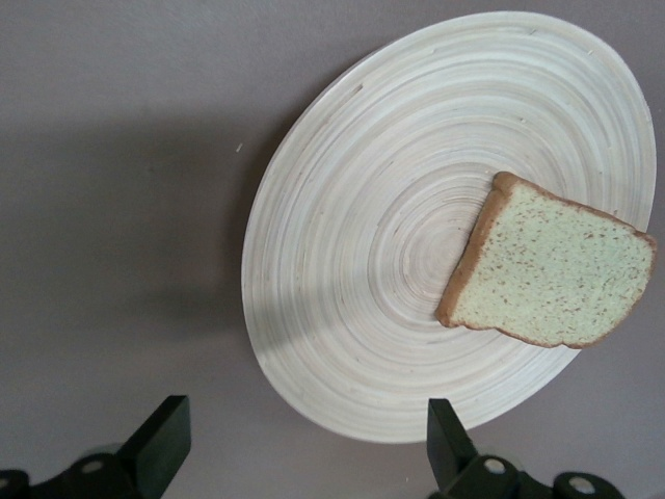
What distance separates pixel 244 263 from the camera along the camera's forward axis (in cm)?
21.4

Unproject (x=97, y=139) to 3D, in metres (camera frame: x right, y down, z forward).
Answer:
(-0.124, -0.059, 0.207)

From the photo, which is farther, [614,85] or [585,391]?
[585,391]

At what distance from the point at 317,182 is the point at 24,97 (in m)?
0.147

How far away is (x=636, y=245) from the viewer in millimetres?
282

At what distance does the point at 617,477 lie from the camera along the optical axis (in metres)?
0.528

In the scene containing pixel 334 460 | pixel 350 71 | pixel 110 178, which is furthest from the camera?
pixel 334 460

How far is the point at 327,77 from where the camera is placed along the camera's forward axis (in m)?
0.229

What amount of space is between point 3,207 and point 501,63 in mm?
277

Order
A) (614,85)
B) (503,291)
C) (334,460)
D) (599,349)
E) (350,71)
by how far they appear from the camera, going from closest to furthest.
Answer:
(350,71) → (614,85) → (503,291) → (334,460) → (599,349)

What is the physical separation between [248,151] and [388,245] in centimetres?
10.8

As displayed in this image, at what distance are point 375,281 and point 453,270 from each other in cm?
6.3

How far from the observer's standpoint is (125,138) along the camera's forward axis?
0.691 feet

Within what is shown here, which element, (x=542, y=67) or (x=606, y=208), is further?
(x=606, y=208)

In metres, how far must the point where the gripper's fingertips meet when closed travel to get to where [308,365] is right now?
0.104

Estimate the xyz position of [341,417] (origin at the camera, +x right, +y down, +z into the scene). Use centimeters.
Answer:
(0.4, 11.7, 28.8)

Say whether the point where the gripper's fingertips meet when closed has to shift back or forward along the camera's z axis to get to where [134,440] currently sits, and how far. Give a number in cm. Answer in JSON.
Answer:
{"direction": "back", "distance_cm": 4.7}

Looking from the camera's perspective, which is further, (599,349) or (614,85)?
(599,349)

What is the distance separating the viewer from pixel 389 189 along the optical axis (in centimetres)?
25.0

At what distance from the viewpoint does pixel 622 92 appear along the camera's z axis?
24.4 centimetres

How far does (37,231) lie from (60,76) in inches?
3.24

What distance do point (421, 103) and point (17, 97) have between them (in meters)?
0.203

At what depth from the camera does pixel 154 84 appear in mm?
205

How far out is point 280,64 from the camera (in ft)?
0.716

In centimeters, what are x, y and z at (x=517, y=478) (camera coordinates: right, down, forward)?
(4.6, 5.6, 10.0)

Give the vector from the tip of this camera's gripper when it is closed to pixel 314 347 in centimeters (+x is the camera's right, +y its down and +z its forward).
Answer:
(-0.4, 0.0, 10.4)

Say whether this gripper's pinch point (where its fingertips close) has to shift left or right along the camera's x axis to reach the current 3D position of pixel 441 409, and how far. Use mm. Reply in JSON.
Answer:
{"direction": "right", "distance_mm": 47}
